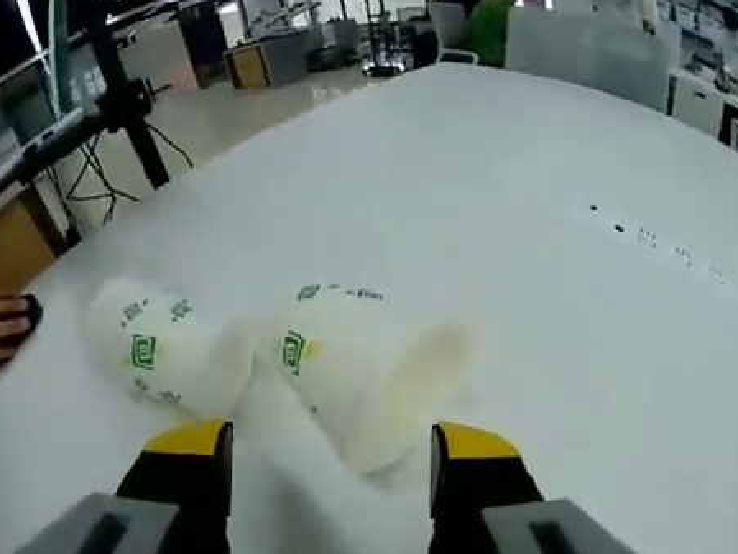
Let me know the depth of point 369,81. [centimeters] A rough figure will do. about 339 cm
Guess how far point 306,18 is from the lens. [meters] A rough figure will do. about 3.80 m
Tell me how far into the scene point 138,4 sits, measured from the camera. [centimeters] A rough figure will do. about 328 cm
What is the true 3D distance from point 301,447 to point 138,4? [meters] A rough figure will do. about 6.52 m
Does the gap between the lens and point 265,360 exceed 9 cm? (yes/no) yes
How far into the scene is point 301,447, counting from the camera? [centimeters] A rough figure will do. about 16 cm
